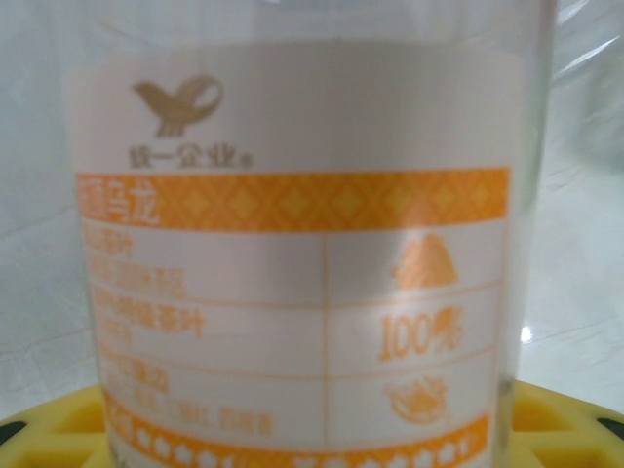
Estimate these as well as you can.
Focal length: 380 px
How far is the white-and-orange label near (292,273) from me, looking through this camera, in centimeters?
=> approximately 4.6 cm
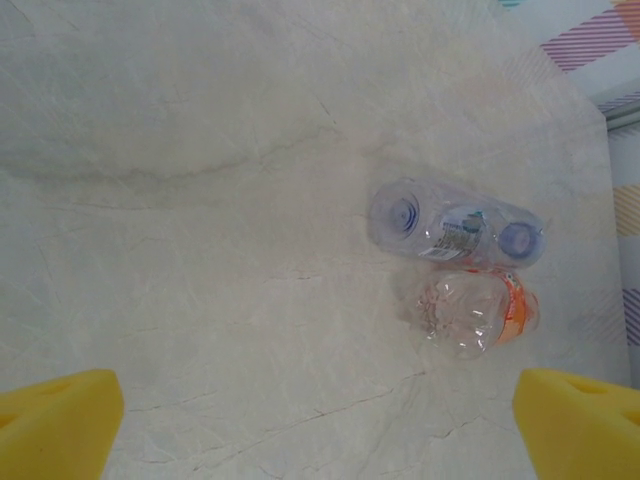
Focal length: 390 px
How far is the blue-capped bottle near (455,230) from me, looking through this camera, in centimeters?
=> approximately 24.4 cm
